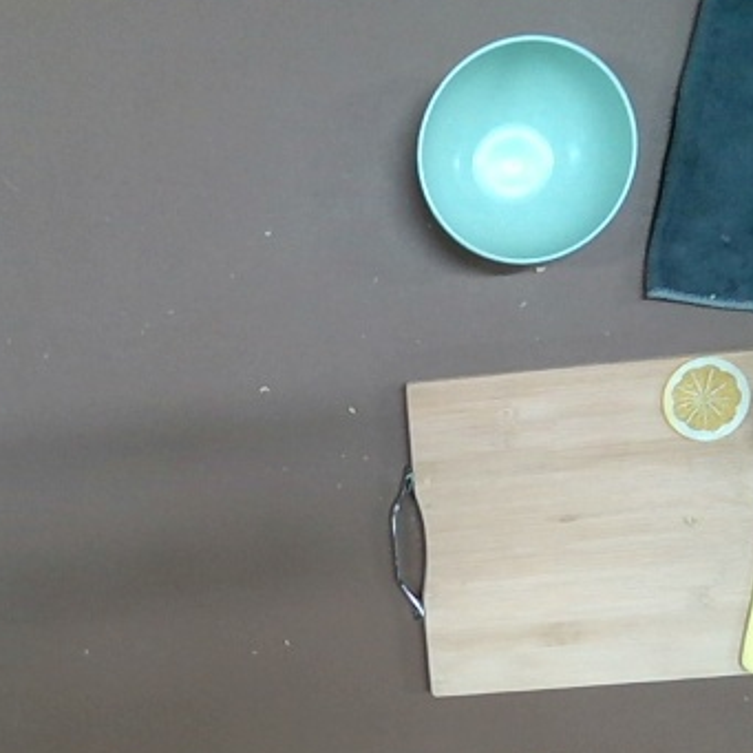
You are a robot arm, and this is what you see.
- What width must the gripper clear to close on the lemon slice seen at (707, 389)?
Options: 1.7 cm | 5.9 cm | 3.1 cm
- 5.9 cm
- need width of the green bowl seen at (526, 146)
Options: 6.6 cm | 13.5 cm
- 13.5 cm
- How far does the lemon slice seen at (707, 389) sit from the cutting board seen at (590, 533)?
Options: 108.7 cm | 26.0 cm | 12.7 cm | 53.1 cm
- 12.7 cm
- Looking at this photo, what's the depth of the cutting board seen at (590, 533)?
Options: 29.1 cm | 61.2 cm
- 61.2 cm
